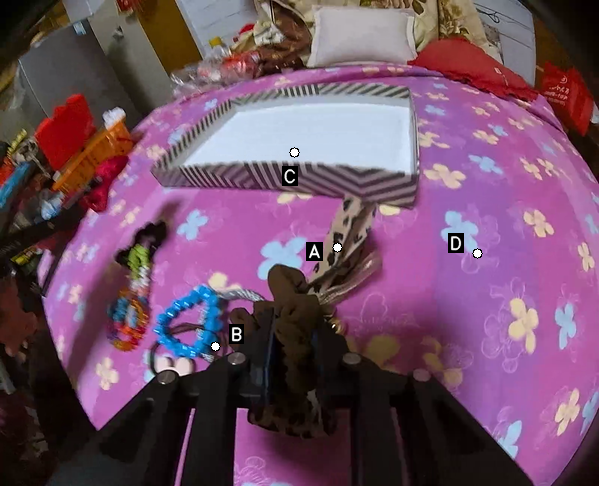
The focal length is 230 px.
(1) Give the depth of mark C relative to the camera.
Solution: 0.246 meters
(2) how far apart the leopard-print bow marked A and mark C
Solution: 0.166 meters
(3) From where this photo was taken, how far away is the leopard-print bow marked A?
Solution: 0.128 meters
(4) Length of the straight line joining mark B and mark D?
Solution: 0.202 meters
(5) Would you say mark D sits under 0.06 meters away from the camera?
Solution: No
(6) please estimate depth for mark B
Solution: 0.142 meters
